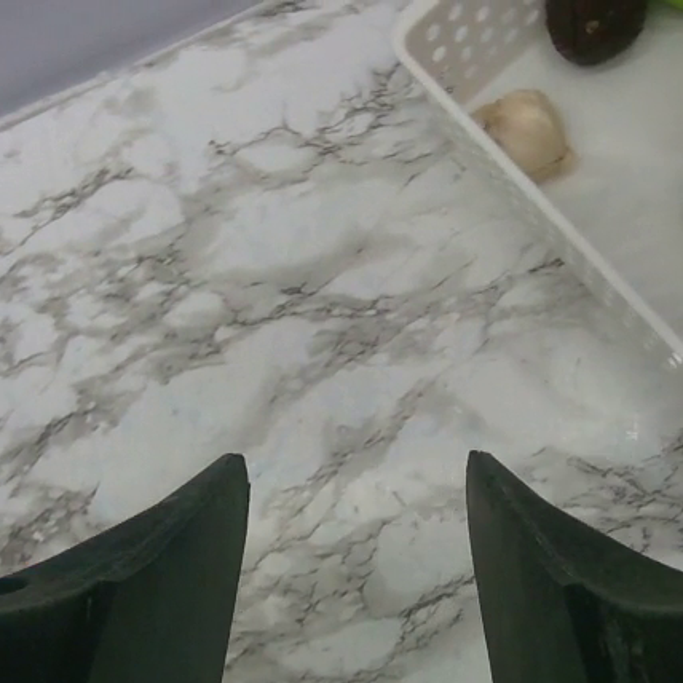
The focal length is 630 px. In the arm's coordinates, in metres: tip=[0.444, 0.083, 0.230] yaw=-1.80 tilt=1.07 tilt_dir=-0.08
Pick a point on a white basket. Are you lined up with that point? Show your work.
White basket: pixel (469, 51)
Going straight down, the gripper lands at: (475, 486)
Gap right in the image ~ 0.014 m
Gap up in the image ~ 0.230 m
Image right, in the arm's axes = (cos(yaw), sin(yaw)) = (cos(-1.80), sin(-1.80)) = (-0.227, -0.974)
Image up, in the arm's axes = (-sin(yaw), cos(yaw)) = (0.974, -0.227)
Move = gap right * image right + gap up * image up = 0.014 * (-0.227, -0.974) + 0.230 * (0.974, -0.227) = (0.221, -0.066) m
Target = tip + move = (0.444, 0.083) + (0.221, -0.066) = (0.665, 0.017) m
Length of the move = sqrt(0.221**2 + (-0.066)**2) = 0.231 m
Lined up (within 0.02 m)? 0.231 >= 0.02, so no
